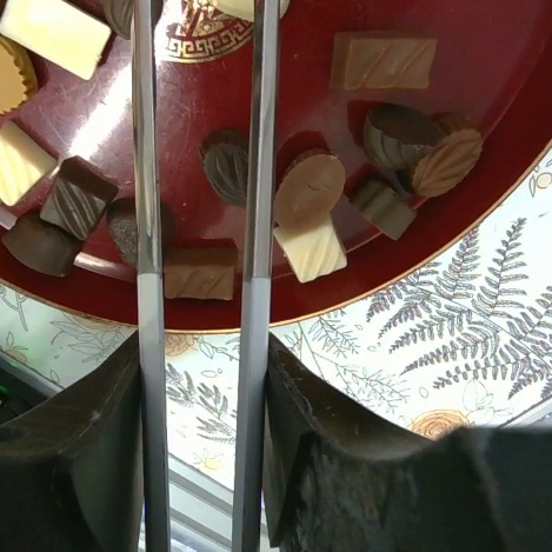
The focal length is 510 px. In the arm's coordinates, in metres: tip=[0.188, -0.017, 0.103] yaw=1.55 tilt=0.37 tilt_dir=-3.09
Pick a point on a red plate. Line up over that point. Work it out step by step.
Red plate: pixel (526, 39)
Where the gripper would land: (211, 211)
Error right in the picture ≈ 0.123 m
Error up in the picture ≈ 0.073 m
Picture right, in the arm's axes = (cos(yaw), sin(yaw)) = (cos(1.55), sin(1.55)) = (0.021, 1.000)
Picture up, in the arm's axes = (-sin(yaw), cos(yaw)) = (-1.000, 0.021)
Move = error right * picture right + error up * picture up = 0.123 * (0.021, 1.000) + 0.073 * (-1.000, 0.021) = (-0.070, 0.125) m
New position = tip + move = (0.188, -0.017) + (-0.070, 0.125) = (0.118, 0.108) m
Length of the move = sqrt((-0.070)^2 + 0.125^2) = 0.143 m
Already lined up (within 0.02 m)? 0.143 >= 0.02, so no
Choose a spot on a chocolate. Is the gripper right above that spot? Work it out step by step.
Chocolate: pixel (384, 60)
Where the gripper would land: (211, 211)
Error right in the picture ≈ 0.064 m
Error up in the picture ≈ 0.066 m
Picture right, in the arm's axes = (cos(yaw), sin(yaw)) = (cos(1.55), sin(1.55)) = (0.021, 1.000)
Picture up, in the arm's axes = (-sin(yaw), cos(yaw)) = (-1.000, 0.021)
Move = error right * picture right + error up * picture up = 0.064 * (0.021, 1.000) + 0.066 * (-1.000, 0.021) = (-0.065, 0.065) m
New position = tip + move = (0.188, -0.017) + (-0.065, 0.065) = (0.123, 0.048) m
Length of the move = sqrt((-0.065)^2 + 0.065^2) = 0.092 m
Lined up (within 0.02 m)? 0.092 >= 0.02, so no
